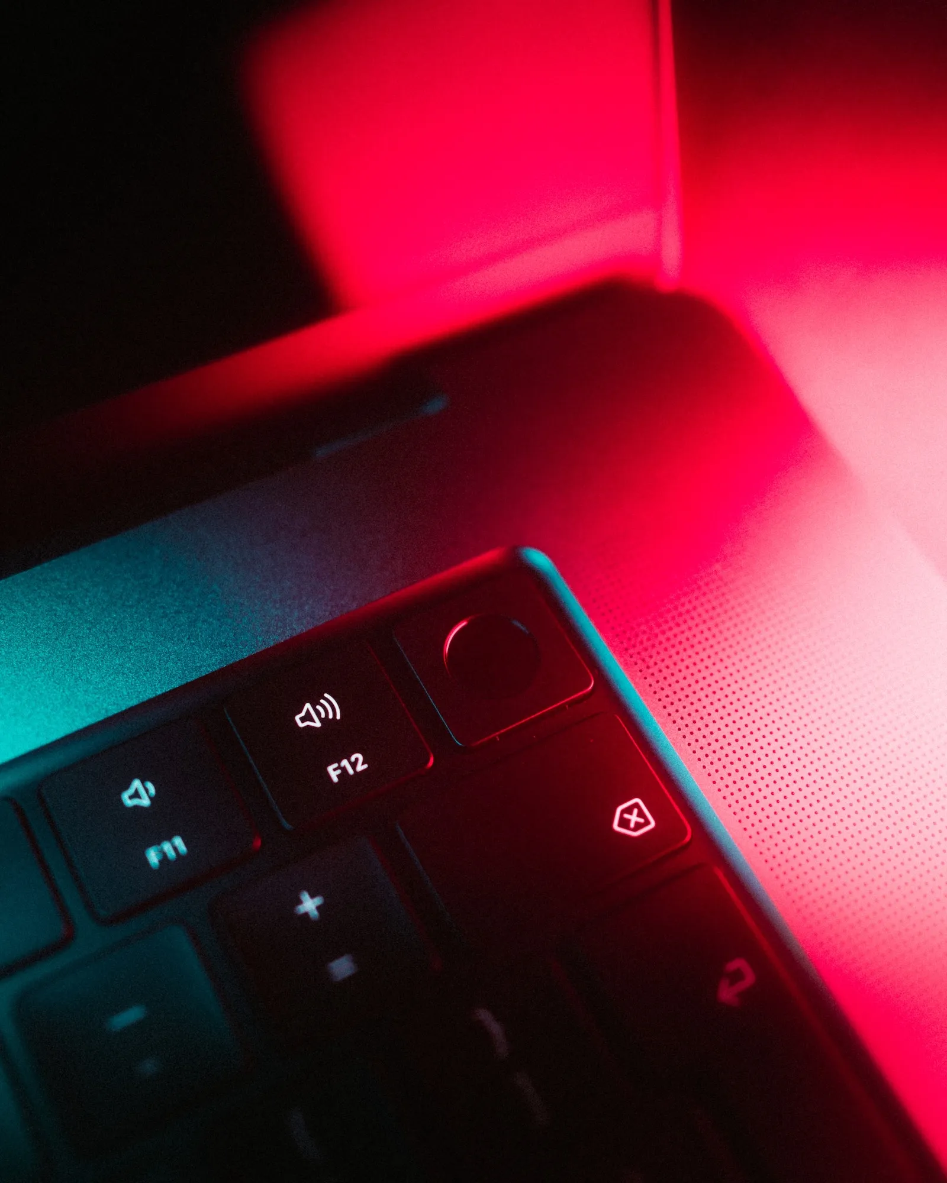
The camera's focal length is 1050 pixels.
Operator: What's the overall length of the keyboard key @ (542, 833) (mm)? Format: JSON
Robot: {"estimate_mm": 25}
